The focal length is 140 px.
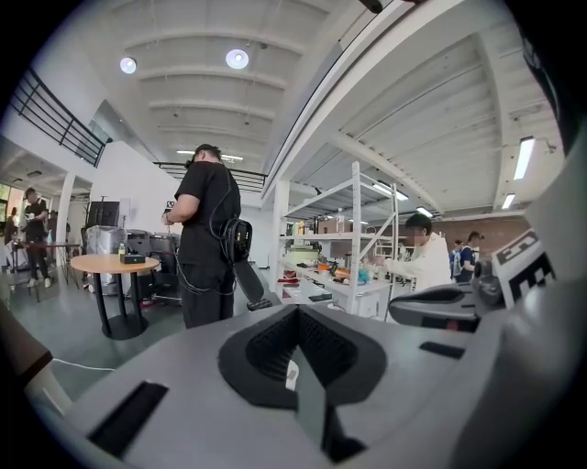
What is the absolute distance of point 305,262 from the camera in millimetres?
1799

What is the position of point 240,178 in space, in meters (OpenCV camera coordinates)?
(-2.075, -2.152, 4.764)

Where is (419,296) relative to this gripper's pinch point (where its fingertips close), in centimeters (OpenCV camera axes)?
(14.1, 2.1, 1.7)

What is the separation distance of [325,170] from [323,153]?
1.909 ft

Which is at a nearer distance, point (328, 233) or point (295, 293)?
point (328, 233)

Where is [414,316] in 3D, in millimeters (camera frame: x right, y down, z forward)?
(133, 92, 115)

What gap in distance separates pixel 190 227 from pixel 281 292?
7.551 feet

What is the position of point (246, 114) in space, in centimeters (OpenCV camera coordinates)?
(-179.3, -437.3, 386.5)

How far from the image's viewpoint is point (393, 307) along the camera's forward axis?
0.478 feet

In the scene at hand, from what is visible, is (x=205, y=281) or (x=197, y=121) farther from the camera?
(x=197, y=121)

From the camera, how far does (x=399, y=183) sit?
8.530 feet

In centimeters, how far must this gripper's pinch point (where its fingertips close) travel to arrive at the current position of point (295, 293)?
196.2

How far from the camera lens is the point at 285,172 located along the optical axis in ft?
7.849

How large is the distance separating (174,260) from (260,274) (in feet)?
7.996

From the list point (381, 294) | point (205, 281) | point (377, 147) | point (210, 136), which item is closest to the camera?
point (205, 281)

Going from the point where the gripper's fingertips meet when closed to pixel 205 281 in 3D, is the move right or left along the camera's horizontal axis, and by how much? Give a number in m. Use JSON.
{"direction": "left", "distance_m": 0.518}

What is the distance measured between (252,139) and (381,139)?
18.478ft

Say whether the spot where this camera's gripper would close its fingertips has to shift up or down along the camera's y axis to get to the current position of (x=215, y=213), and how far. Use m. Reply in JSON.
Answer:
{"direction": "up", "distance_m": 0.176}

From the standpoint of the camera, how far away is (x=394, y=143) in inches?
61.84

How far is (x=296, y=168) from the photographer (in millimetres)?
2242

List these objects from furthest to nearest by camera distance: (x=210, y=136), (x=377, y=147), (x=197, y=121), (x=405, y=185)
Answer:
(x=210, y=136) > (x=197, y=121) > (x=405, y=185) > (x=377, y=147)

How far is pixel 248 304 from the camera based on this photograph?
1.603 m

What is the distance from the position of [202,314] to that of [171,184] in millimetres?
3440

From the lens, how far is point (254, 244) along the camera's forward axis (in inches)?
224.64

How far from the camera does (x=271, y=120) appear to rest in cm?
425.8

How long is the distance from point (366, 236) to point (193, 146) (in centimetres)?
816.2

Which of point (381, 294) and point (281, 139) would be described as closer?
point (381, 294)
